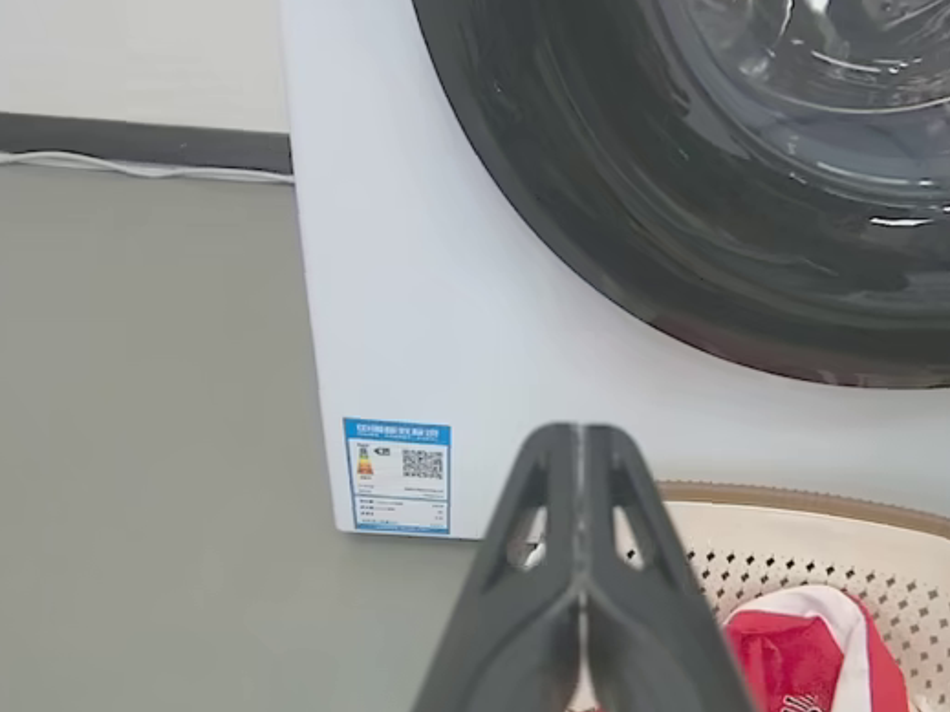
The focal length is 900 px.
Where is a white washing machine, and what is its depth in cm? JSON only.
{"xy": [908, 41], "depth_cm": 43.7}
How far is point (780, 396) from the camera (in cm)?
53.1
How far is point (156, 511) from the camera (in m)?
0.647
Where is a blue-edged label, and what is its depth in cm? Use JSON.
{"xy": [396, 453], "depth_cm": 57.1}
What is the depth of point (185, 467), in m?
0.682
